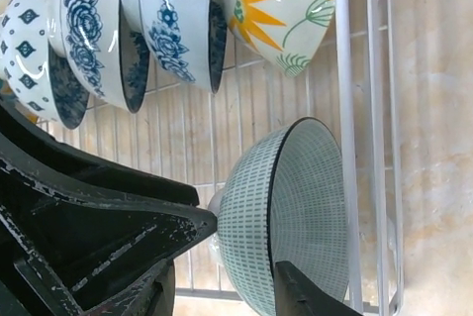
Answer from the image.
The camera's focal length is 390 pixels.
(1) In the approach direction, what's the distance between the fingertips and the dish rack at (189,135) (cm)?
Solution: 21.1 cm
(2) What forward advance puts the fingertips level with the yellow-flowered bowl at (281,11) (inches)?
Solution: 4.4 in
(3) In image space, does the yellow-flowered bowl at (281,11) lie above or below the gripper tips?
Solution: Above
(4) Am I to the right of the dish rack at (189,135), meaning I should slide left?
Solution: Yes
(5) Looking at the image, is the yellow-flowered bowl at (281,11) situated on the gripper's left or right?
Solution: Right
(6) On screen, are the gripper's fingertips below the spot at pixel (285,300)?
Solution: No
